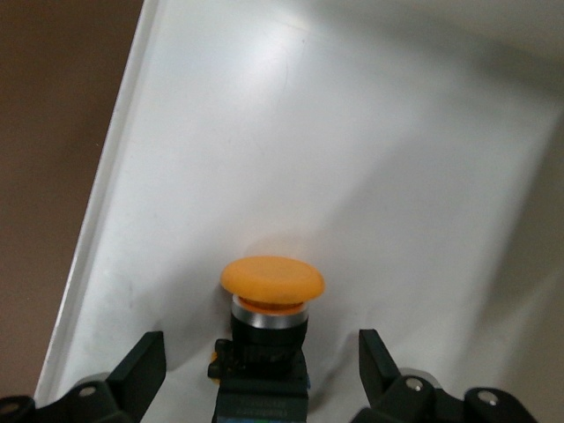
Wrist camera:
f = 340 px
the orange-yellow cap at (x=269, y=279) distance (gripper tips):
6 centimeters
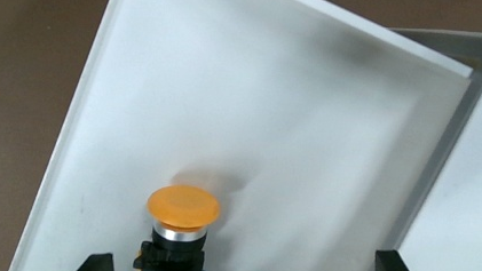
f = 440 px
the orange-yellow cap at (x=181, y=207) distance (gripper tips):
7 centimeters
